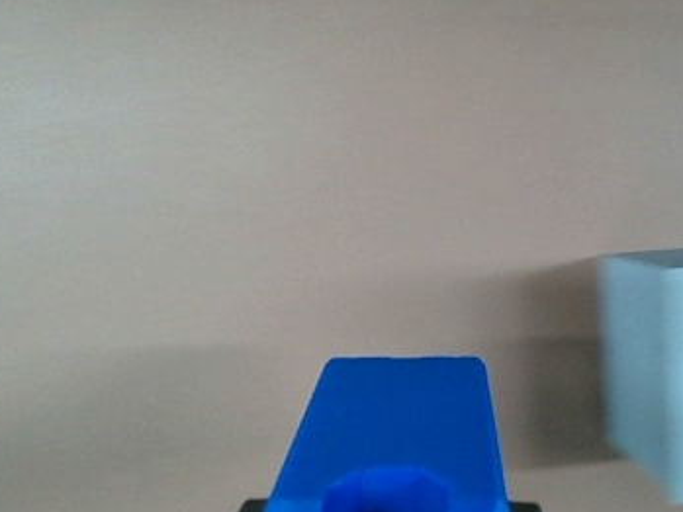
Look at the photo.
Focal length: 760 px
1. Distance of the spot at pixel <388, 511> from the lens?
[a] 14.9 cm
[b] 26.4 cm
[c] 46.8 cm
[a] 14.9 cm
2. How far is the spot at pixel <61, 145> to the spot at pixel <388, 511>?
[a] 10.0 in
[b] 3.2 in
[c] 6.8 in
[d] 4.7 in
[a] 10.0 in
